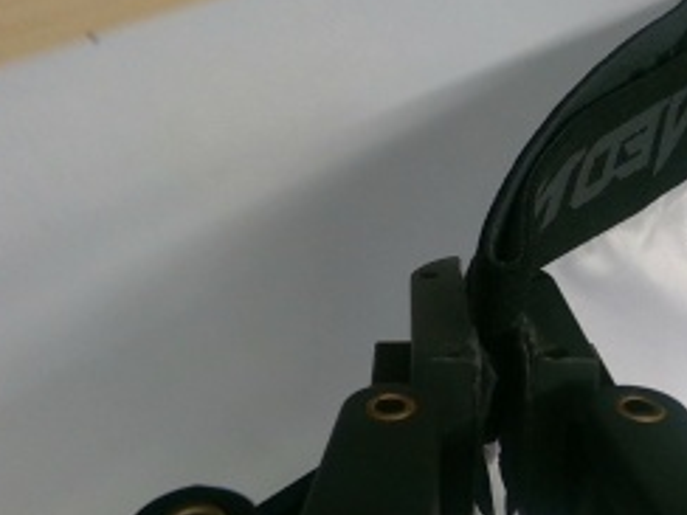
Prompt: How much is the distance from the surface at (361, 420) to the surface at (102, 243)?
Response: 18.5 cm

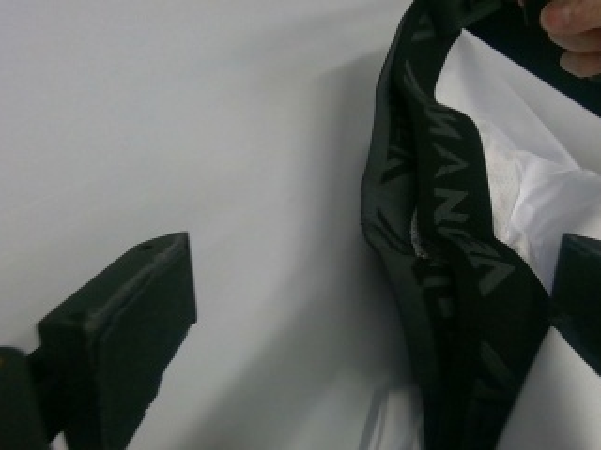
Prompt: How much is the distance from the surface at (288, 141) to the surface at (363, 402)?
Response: 14.2 cm

